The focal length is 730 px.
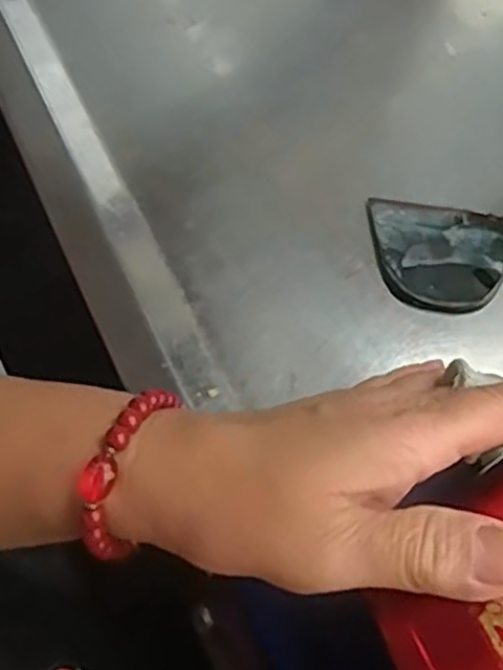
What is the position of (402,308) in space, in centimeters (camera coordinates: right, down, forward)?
(7.7, -1.4, 36.8)

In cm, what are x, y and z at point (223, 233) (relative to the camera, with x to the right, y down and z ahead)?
(-1.5, -5.5, 39.1)

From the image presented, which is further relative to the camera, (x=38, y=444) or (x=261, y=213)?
(x=261, y=213)

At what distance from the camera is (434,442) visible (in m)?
0.23

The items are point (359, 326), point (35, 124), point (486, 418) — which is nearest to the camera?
point (486, 418)

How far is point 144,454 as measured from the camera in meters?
0.24

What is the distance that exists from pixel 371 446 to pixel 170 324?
169 mm

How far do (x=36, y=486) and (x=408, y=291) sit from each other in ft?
0.67

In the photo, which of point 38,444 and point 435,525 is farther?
point 38,444

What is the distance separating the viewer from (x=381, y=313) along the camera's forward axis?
1.200ft

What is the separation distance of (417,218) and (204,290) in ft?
0.39

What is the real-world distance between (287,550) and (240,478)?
24 millimetres

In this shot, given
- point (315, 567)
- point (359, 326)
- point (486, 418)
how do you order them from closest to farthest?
1. point (315, 567)
2. point (486, 418)
3. point (359, 326)

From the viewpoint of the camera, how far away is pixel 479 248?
14.69 inches

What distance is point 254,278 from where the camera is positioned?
37.9 centimetres

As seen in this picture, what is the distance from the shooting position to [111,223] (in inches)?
15.29

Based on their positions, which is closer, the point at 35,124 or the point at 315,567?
the point at 315,567

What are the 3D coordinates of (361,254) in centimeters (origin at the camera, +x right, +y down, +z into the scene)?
(5.8, -4.2, 37.8)

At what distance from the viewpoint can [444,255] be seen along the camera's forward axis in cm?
37.1

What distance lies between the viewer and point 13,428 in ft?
0.82

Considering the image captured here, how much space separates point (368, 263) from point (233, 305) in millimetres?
73

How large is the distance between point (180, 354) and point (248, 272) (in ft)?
0.18

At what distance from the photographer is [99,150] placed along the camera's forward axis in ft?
1.35
